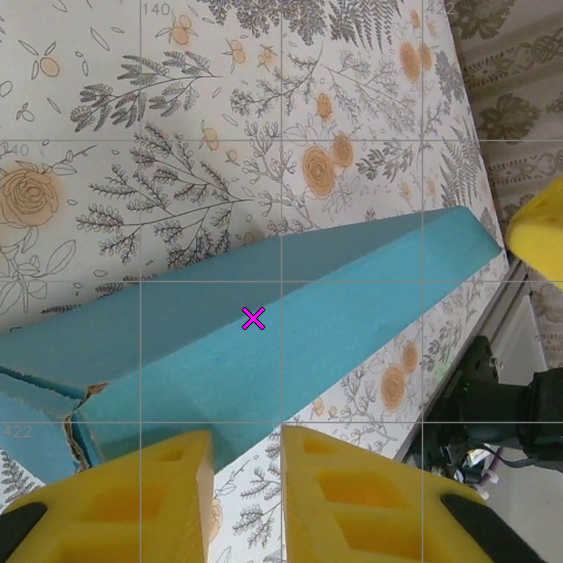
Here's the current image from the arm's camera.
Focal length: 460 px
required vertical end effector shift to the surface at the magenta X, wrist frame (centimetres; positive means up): +1
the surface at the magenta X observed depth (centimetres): 12
